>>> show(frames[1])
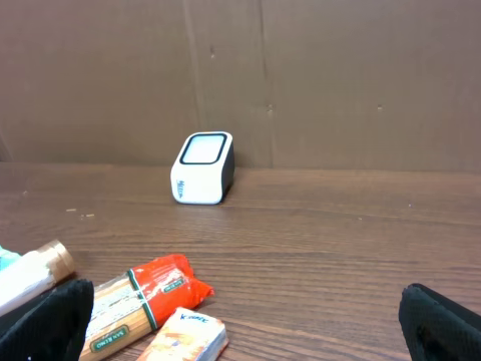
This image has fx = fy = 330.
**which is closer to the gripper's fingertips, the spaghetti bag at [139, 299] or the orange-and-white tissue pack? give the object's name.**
orange-and-white tissue pack

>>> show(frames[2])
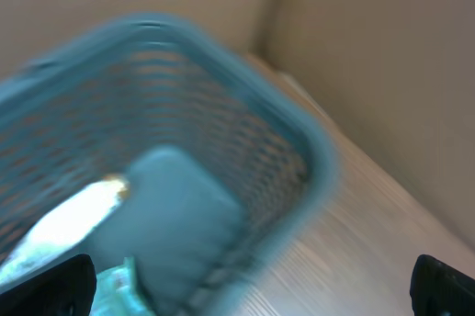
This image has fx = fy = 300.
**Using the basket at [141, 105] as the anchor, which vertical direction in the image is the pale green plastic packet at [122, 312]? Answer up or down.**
down

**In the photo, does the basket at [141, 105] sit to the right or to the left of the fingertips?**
left

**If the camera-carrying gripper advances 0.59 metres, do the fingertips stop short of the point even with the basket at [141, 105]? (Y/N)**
N.

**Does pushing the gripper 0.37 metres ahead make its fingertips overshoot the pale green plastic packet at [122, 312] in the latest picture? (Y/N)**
Y.

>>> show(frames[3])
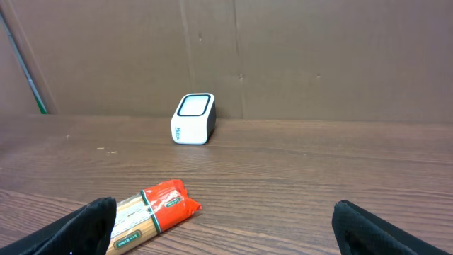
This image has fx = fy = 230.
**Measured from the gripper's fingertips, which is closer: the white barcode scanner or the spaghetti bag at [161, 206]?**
spaghetti bag

